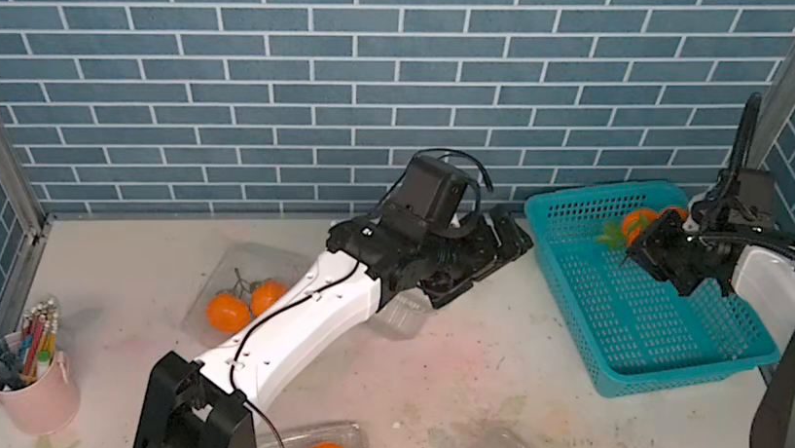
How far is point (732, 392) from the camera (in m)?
1.022
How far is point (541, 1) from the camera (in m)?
0.967
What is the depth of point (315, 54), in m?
1.033
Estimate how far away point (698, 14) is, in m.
0.984
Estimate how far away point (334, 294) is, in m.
0.629
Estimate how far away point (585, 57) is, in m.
1.039
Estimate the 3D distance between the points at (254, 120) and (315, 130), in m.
0.097
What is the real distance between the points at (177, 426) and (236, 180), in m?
0.686
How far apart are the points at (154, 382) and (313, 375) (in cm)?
49.2
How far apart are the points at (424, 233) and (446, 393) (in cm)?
38.5
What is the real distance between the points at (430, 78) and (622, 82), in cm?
28.9
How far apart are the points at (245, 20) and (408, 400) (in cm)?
57.6
